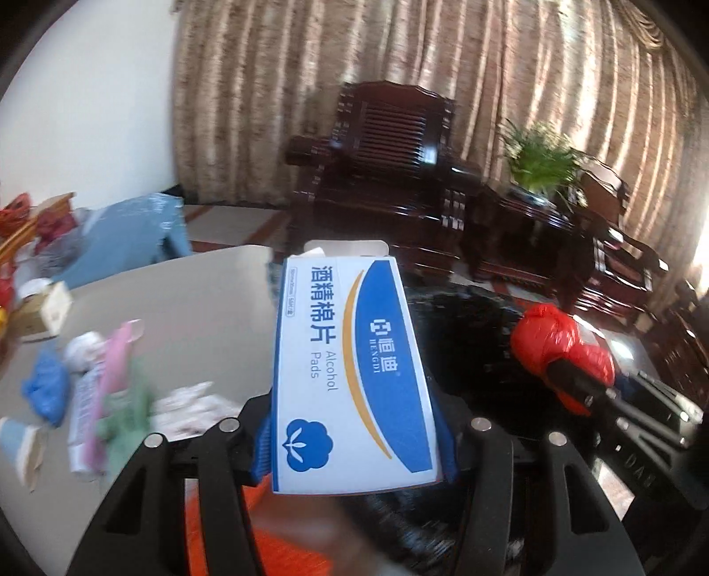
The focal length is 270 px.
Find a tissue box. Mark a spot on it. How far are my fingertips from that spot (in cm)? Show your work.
Where the fingertips would meet: pixel (355, 371), depth: about 13.1 cm
Tissue box: pixel (353, 417), depth: about 8.3 cm
Forward = object depth - fingertip depth = 8.3 - 13.1 = -4.8 cm
Right of the fingertips: about 0.0 cm
Down from the fingertips: about 0.3 cm
Straight-line distance = sqrt(forward^2 + right^2 + down^2) = sqrt((-4.8)^2 + 0.0^2 + 0.3^2) = 4.8 cm
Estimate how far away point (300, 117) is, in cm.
149.9
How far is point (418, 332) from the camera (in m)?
0.348
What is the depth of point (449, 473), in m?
0.064
